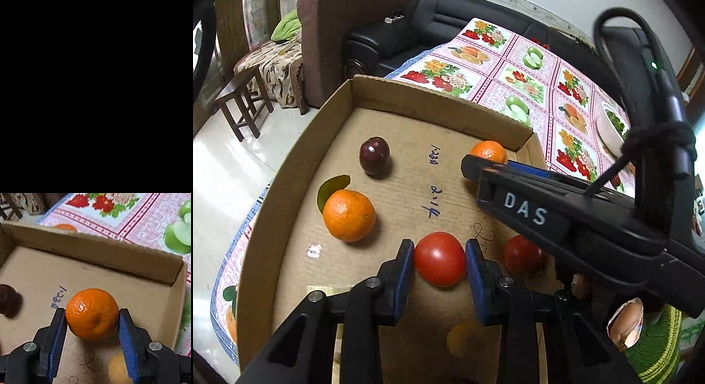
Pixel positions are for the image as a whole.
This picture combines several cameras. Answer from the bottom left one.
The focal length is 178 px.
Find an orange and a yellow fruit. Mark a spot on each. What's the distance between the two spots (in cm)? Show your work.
Orange: at (92, 317), depth ≈ 10.6 cm
Yellow fruit: at (120, 372), depth ≈ 9.9 cm
Difference in the image plane ≈ 4.0 cm
Depth difference = 10.6 - 9.9 = 0.7 cm
Total distance = sqrt(difference in the image plane^2 + depth difference^2) = sqrt(4.0^2 + 0.7^2) = 4.1 cm
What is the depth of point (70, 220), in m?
0.221
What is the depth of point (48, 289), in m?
0.168
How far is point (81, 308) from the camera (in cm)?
10.8
